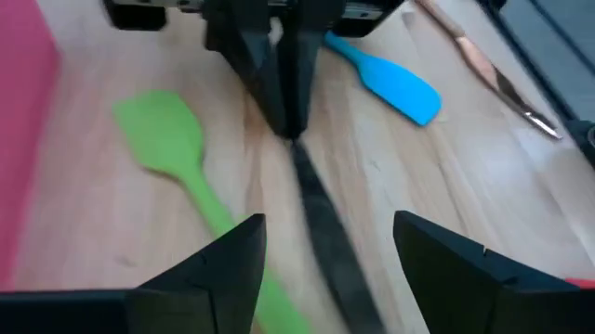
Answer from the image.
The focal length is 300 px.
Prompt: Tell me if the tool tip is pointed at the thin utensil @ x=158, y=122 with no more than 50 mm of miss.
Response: No.

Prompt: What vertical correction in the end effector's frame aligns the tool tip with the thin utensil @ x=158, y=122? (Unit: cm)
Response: 2.1 cm up.

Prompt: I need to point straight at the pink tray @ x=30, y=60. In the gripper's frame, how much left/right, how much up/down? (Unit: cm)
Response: 16.8 cm left; 5.6 cm up.

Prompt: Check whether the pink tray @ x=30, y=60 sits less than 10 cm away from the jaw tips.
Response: No.

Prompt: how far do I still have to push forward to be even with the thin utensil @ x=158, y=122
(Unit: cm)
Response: About 8.1 cm.

